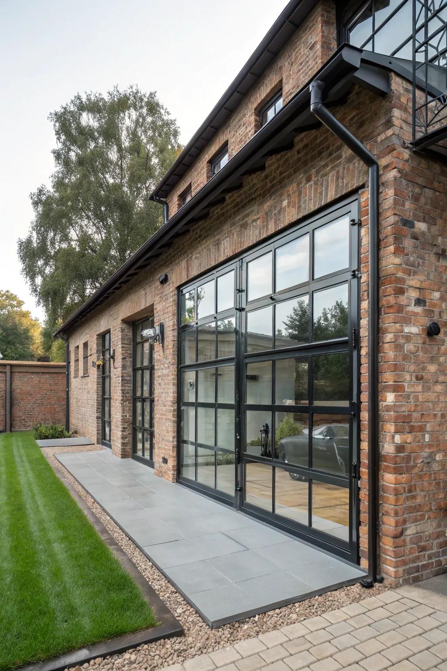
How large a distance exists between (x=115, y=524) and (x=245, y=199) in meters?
3.95

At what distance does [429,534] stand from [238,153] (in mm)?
3650

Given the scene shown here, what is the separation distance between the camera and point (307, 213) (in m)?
4.09

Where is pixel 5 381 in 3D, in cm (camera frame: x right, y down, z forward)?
(-787, 166, 1597)

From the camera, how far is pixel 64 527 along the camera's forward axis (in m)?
4.80

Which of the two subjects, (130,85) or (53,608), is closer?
(53,608)

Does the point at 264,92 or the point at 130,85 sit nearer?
the point at 264,92

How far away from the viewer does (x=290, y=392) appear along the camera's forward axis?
14.3ft

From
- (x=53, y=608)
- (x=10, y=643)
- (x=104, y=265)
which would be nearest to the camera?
(x=10, y=643)

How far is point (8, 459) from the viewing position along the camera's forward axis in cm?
947

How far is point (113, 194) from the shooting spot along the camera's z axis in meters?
18.8

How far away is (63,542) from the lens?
430 centimetres

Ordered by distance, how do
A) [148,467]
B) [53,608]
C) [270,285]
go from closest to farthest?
[53,608], [270,285], [148,467]

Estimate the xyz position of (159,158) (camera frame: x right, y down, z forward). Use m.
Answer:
(-2.88, -7.91, 19.81)

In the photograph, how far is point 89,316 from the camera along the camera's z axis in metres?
13.6

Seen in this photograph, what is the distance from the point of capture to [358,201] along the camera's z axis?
356cm

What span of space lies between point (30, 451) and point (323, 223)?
958cm

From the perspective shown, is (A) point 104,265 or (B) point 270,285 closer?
(B) point 270,285

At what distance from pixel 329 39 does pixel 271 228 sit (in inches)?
95.5

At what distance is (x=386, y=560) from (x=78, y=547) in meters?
2.72

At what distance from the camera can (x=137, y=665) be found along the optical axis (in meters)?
2.37

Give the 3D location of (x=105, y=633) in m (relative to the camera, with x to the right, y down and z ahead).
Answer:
(-0.69, 1.75, 2.60)

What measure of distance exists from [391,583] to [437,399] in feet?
4.51
